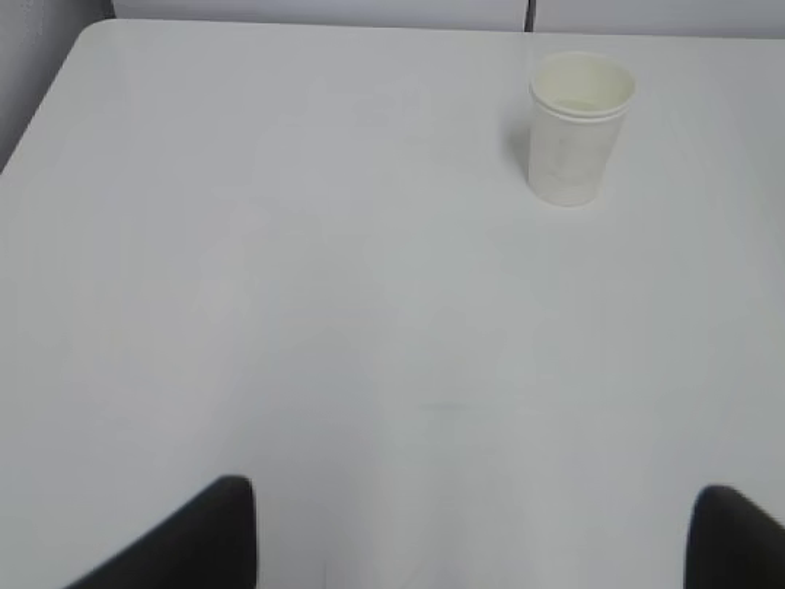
Does reaching the pale paper cup @ (578, 129) mean moving the hand left or right?
Answer: right
Estimate how much forward motion is left before the fingertips come level with the pale paper cup @ (578, 129). [meters] Number only.
Answer: 0.367
vertical distance from gripper axis to the pale paper cup @ (578, 129) (end-effector frame)? [meters] Number only. Use signs: + is down.
Answer: -0.026
